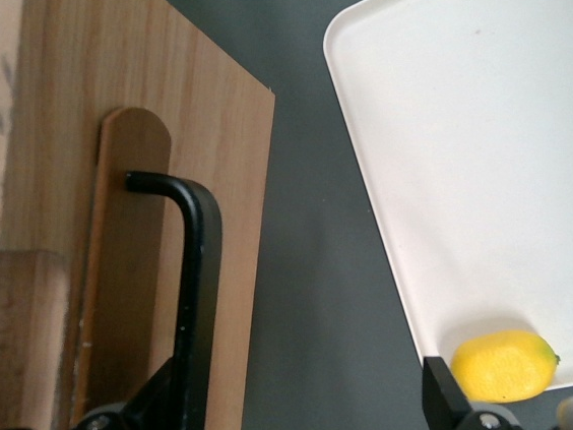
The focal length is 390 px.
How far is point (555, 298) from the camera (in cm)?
33.0
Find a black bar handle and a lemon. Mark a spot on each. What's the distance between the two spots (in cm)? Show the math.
Black bar handle: pixel (191, 321), depth ≈ 11.6 cm
Lemon: pixel (503, 366), depth ≈ 30.3 cm
Offset across the image ≈ 19.4 cm
Depth offset = 30.3 - 11.6 = 18.7 cm
Distance = sqrt(offset across the image^2 + depth offset^2) = sqrt(19.4^2 + 18.7^2) = 26.9 cm
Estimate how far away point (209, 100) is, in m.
0.191
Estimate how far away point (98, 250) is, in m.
0.126
